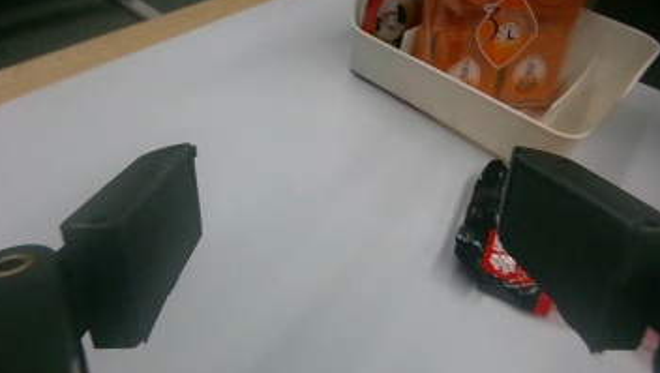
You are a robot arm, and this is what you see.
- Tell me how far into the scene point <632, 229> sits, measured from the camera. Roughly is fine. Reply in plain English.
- 0.07 m, roughly.
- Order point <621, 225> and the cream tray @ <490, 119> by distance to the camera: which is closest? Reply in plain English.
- Point <621, 225> is nearer the lens.
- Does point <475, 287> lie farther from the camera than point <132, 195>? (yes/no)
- yes
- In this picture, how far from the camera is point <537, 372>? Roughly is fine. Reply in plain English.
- 0.23 m from the camera.
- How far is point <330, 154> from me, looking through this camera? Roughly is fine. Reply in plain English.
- Estimated at 0.33 m.
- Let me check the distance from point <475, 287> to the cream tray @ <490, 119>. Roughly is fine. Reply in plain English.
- Straight line: 0.14 m.
